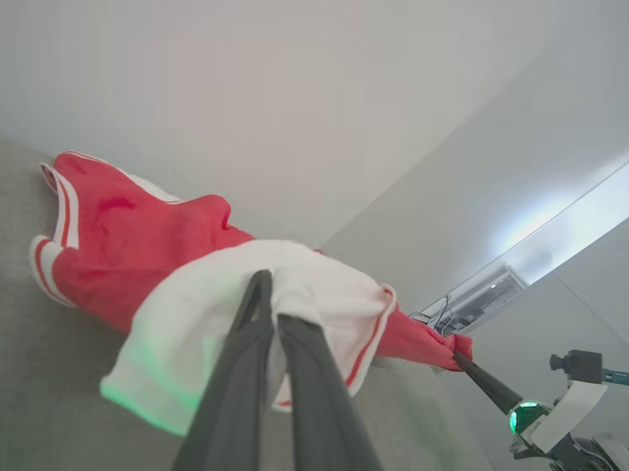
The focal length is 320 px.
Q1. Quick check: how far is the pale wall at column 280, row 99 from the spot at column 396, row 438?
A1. About 46.1 cm.

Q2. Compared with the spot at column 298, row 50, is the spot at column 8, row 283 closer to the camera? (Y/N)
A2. Y.

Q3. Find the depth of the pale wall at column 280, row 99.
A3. About 48.2 cm.

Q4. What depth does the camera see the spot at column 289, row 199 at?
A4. About 64.0 cm.

